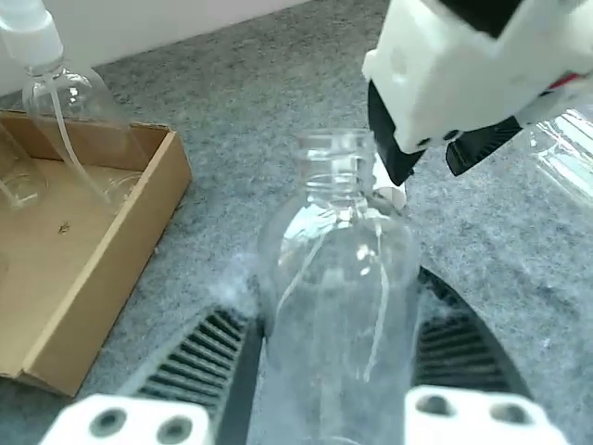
Query: Which is further into the scene, the spot at (388, 54) or the spot at (84, 113)?
Result: spot at (84, 113)
Query: Taking depth into account, what's the distance between the spot at (113, 175) and the spot at (84, 113), in cm?
Result: 8.6
Query: Pick the farther one: the spot at (113, 175) or the spot at (468, 34).
Result: spot at (113, 175)
Query: Based on this photo, what's the distance between the spot at (468, 34) and the spot at (243, 350), in cm?
Result: 9.6
Query: What's the distance between the spot at (561, 65) and the spot at (388, 54), in cm?
Result: 5.0
Query: Which sits closer to the camera, the spot at (561, 65) or the spot at (208, 132), in this frame?
Result: spot at (561, 65)
Query: is the spot at (243, 350) closer than 15 cm to the camera
Result: yep
